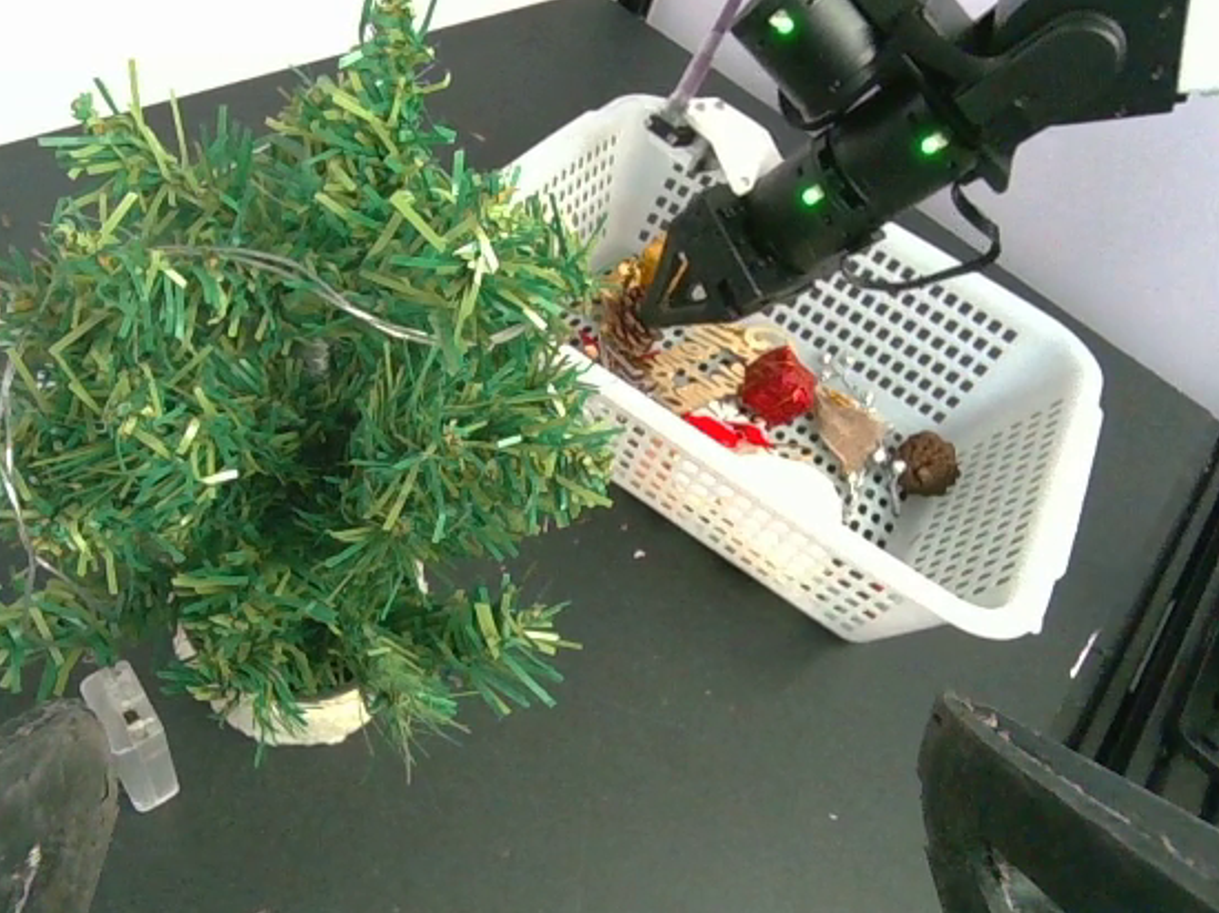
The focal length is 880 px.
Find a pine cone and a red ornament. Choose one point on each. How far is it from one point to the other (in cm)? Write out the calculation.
Pine cone: at (934, 466), depth ≈ 53.5 cm
Red ornament: at (781, 386), depth ≈ 55.1 cm
Gap across the image ≈ 10.3 cm
Depth gap = 55.1 − 53.5 = 1.6 cm
Distance = √(gap across the image² + depth gap²) = √(10.3² + 1.6²) = 10.4 cm
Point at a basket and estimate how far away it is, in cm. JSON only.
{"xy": [963, 360], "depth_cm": 56.1}
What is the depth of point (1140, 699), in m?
0.51
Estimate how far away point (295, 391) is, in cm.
24.7
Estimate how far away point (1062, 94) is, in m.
0.34
